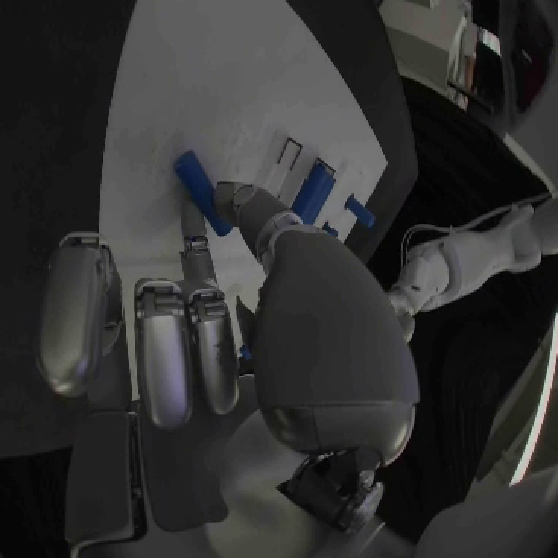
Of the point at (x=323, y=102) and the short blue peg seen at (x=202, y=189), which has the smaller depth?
The short blue peg seen at (x=202, y=189) is nearer the lens.

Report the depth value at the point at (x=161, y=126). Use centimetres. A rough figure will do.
About 9 centimetres from the camera.

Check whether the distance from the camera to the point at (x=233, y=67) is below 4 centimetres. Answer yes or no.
No.

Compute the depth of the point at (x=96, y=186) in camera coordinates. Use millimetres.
Close to 79 millimetres.

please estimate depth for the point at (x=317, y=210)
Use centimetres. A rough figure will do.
Depth: 19 centimetres.

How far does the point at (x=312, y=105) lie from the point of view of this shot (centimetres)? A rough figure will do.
It's roughly 15 centimetres from the lens.

